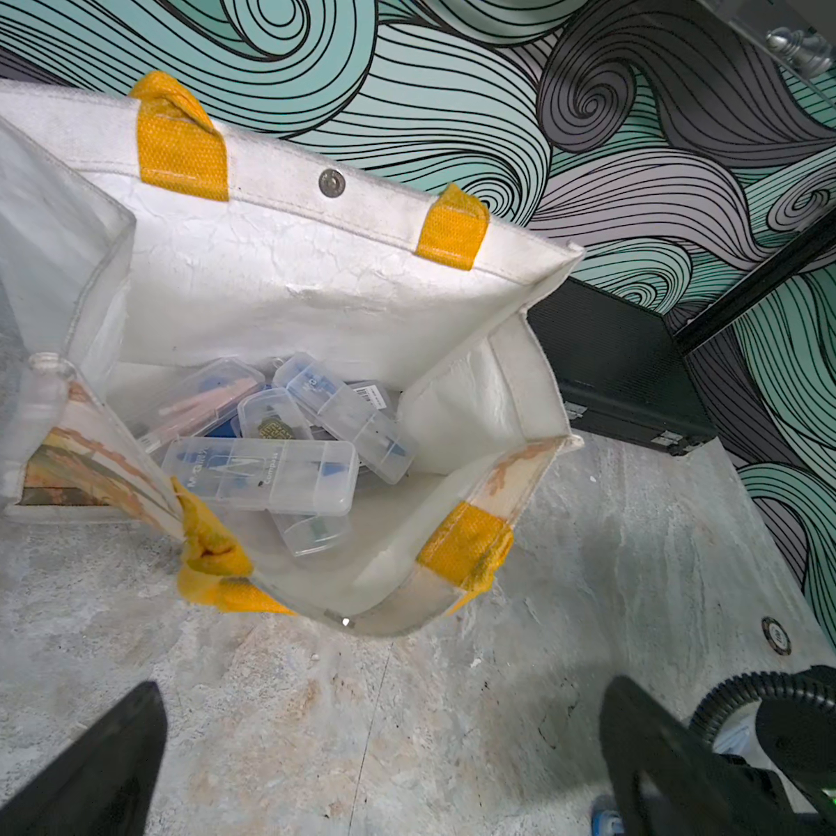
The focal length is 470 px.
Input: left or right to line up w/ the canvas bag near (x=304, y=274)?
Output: Left
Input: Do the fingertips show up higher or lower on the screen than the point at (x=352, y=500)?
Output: Lower
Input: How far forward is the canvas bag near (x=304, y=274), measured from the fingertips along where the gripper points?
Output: 212 millimeters
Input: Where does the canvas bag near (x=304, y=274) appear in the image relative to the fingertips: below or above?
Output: Above
